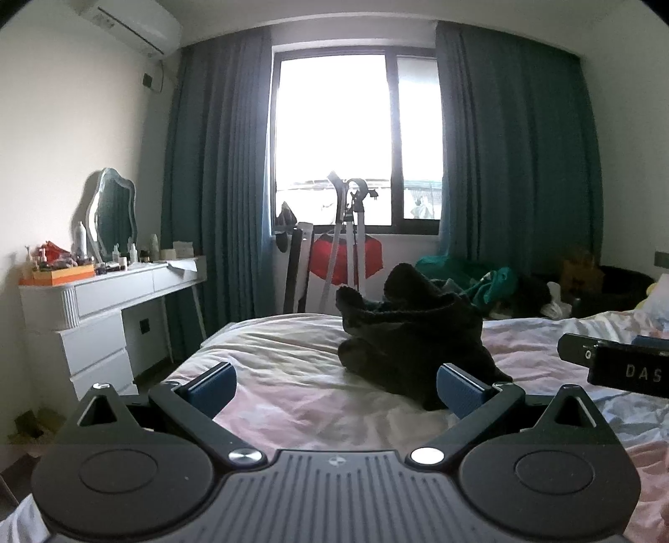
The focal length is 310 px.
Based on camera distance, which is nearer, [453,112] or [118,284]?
[118,284]

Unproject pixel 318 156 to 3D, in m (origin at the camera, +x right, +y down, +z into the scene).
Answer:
(-0.138, -0.984, 2.109)

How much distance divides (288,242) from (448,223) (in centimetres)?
103.1

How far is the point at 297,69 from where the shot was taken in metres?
2.00

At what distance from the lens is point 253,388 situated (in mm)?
496

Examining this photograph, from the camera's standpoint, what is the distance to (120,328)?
1.12m

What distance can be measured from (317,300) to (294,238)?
1.599 feet

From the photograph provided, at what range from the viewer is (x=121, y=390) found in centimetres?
108.1

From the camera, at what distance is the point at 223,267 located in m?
2.06

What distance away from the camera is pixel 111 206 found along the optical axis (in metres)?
1.44

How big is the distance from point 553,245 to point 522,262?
0.29m

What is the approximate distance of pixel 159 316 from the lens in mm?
2014

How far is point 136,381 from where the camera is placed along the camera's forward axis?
1670 mm

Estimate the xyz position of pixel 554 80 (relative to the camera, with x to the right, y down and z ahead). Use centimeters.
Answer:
(163.9, -159.7, 149.4)

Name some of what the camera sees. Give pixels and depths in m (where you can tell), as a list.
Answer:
- crumpled garment (412, 334): 0.494 m
- wavy-framed mirror (112, 213)
- bright window (334, 125)
- orange box (62, 274)

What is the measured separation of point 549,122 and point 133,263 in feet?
9.43

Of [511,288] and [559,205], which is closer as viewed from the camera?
[511,288]

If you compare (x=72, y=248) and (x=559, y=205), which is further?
(x=559, y=205)
